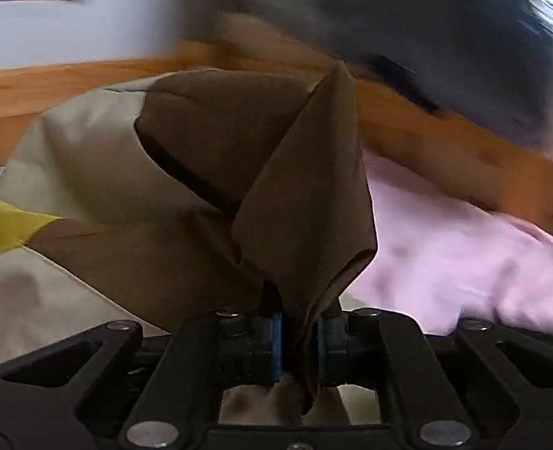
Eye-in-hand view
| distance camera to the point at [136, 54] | 28 inches. |
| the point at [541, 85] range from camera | 16 inches. |
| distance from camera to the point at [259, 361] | 4 inches. |
